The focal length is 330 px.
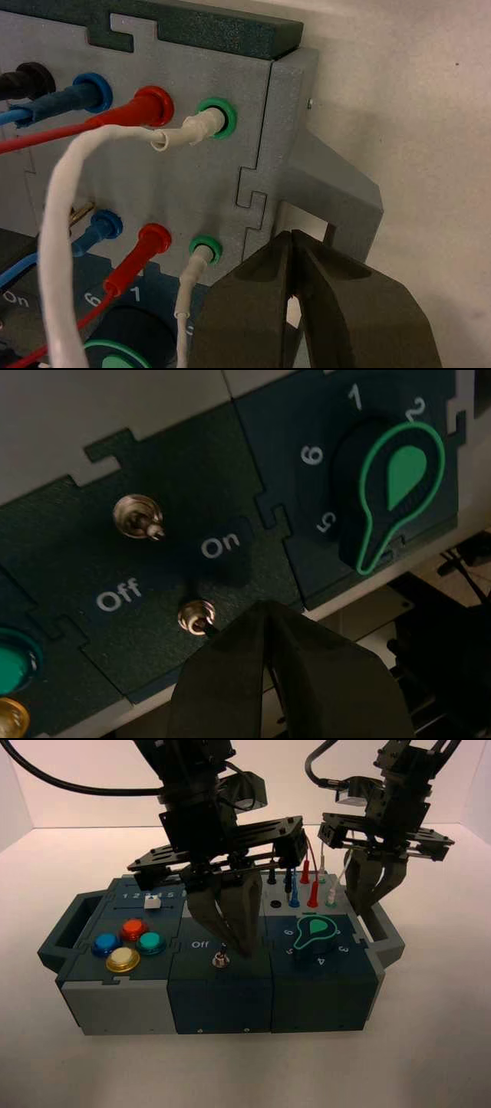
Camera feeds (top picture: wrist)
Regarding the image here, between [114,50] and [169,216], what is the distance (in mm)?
60

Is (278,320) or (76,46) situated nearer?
(278,320)

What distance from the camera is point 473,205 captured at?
0.127m

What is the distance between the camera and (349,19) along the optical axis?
0.376ft

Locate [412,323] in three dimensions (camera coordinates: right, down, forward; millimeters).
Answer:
(36, 30, 67)

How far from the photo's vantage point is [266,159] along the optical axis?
10.5 cm

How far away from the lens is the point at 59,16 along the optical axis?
0.339ft

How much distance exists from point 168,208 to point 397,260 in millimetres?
105

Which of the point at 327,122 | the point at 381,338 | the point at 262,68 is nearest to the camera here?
the point at 381,338

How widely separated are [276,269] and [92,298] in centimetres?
11.7

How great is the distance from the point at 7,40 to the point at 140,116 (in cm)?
5.6

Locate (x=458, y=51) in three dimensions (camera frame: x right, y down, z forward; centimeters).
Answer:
(7.5, -4.7, 10.9)

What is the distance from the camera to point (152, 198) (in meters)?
0.126

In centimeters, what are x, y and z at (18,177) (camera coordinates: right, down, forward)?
(-9.5, -0.3, 14.2)

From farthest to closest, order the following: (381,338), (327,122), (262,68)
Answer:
(327,122)
(262,68)
(381,338)

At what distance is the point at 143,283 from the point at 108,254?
2.1 cm

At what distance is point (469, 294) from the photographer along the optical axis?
5.61 inches

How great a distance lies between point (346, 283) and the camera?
0.270ft

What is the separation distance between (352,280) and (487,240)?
0.088 metres

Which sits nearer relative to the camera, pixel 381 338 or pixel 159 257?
pixel 381 338

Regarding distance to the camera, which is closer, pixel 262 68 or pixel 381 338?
pixel 381 338

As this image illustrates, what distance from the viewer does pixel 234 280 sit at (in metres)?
0.088

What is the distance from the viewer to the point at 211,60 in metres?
0.096
